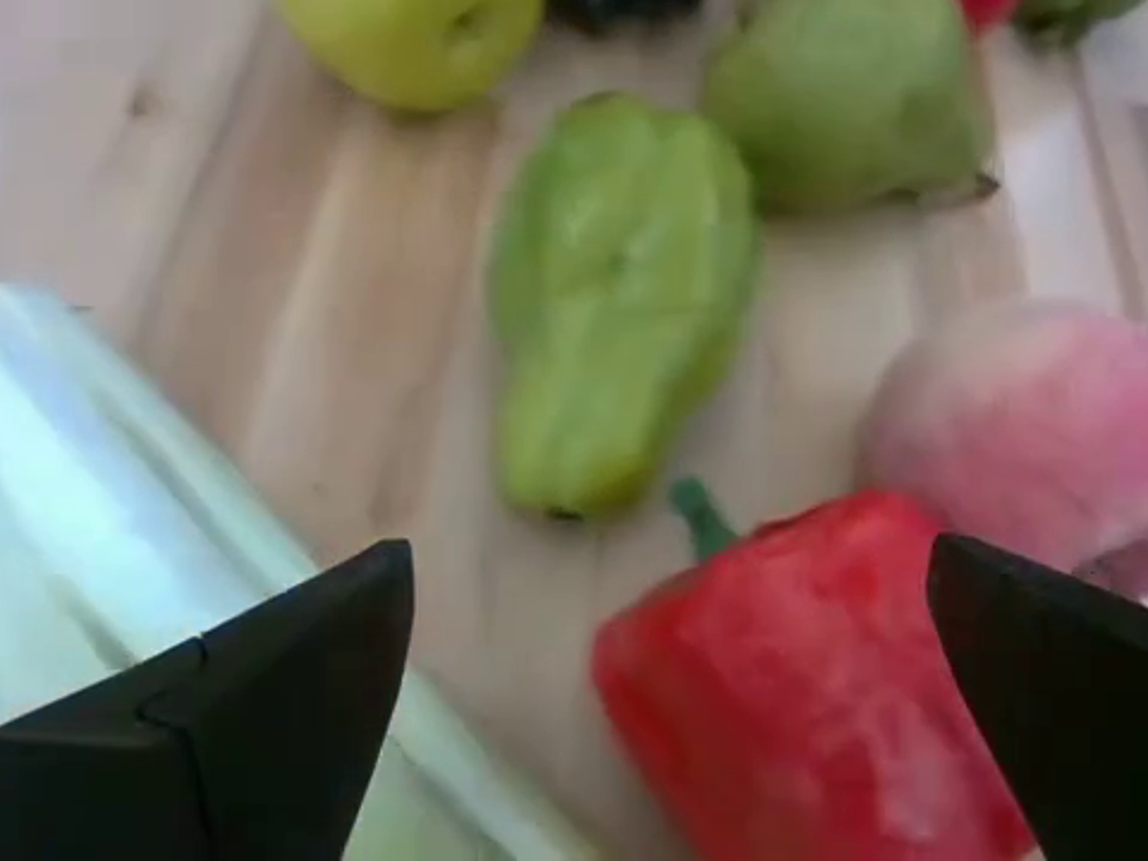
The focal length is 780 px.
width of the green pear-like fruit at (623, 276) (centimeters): 6.0
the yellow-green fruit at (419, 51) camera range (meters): 0.203
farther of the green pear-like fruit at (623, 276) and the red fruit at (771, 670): green pear-like fruit
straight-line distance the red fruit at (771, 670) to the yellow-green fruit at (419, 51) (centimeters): 17.7
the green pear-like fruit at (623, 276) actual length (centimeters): 9.4
